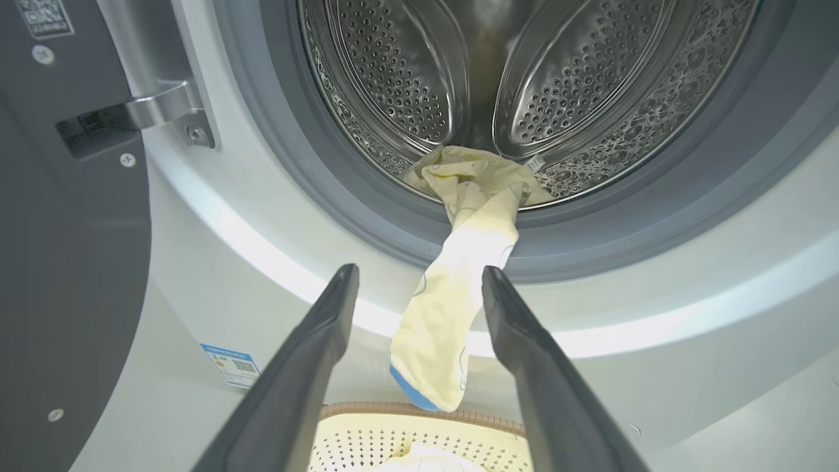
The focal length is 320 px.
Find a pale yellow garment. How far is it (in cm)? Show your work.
Pixel: (482, 184)
Edge pixels: (396, 369), (493, 154)
Span in pixels = √((493 - 396)² + (369 - 154)²) = 236 px
Real span ≈ 21.3 cm
Depth = focal length · real span / span in pixels = 320 · 21.3 / 236 = 28.9 cm
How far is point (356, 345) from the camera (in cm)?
30.8
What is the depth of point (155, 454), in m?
0.40
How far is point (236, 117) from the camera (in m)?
0.19
